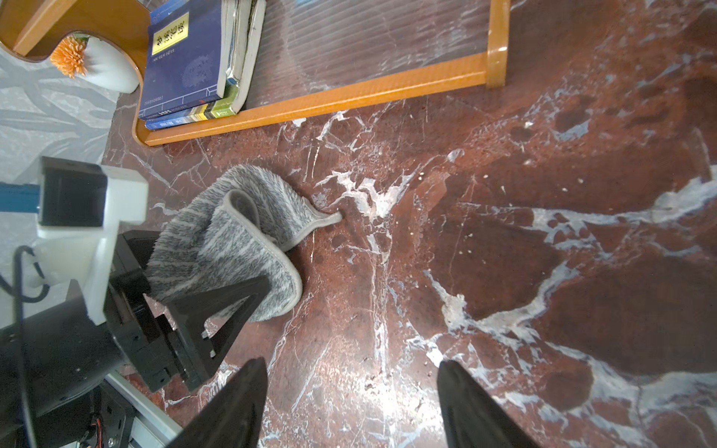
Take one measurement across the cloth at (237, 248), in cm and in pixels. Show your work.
Physical span ≈ 12.8 cm
Edges: (176, 216), (302, 282)
Span in the image = sqrt((302 - 176)^2 + (282 - 216)^2) = 142 px
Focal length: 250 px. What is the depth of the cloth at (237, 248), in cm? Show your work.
Depth = focal length * physical span / span in the image = 250 * 12.8 / 142 = 22.5 cm
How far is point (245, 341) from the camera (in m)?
0.26
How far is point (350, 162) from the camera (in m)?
0.24
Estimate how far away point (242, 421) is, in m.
0.07
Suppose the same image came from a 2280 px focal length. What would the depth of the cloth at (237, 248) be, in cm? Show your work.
Depth = focal length * physical span / span in the image = 2280 * 12.8 / 142 = 205.5 cm
